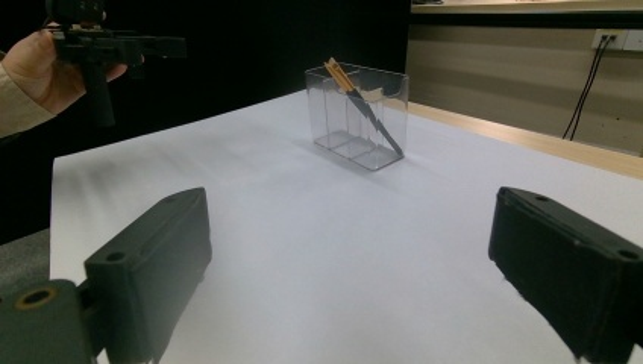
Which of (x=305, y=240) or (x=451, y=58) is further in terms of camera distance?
(x=451, y=58)

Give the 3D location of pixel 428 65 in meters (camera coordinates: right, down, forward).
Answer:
(0.540, -0.582, 1.653)

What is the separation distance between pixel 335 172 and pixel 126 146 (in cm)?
36.4

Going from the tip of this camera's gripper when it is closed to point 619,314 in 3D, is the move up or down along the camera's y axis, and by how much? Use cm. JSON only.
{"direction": "down", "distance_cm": 1.6}

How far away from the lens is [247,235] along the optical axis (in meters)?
0.31

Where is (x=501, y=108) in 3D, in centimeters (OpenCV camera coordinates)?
(80.7, -32.8, 146.9)

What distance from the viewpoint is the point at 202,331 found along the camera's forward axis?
22.5 centimetres

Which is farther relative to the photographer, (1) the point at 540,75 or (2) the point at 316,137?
(1) the point at 540,75

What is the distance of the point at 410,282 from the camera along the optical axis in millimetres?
243

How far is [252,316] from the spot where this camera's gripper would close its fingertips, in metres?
0.16

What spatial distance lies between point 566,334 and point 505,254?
21mm

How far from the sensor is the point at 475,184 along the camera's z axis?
347 mm

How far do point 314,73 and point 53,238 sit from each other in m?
0.34

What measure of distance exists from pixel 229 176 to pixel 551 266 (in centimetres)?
38.1

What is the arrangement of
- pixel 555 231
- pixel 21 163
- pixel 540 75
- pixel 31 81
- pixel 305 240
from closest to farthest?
pixel 555 231 < pixel 305 240 < pixel 31 81 < pixel 21 163 < pixel 540 75

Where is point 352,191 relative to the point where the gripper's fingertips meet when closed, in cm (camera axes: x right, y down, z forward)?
(2.5, 0.4, 24.5)

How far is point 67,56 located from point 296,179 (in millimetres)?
257

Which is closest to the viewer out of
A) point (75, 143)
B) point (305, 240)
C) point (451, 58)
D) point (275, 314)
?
point (275, 314)

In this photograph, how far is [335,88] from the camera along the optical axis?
1.261ft

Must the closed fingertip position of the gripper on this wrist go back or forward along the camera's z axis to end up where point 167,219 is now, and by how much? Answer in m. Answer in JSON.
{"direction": "back", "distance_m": 0.036}

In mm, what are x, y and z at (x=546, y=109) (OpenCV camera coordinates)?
(919, -292, 1333)

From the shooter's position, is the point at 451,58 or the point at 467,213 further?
the point at 451,58

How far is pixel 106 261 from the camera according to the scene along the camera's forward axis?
0.06 meters

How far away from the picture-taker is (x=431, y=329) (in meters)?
0.21

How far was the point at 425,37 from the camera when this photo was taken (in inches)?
63.22

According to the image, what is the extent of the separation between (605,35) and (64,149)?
186.1cm

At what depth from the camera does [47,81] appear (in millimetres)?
369
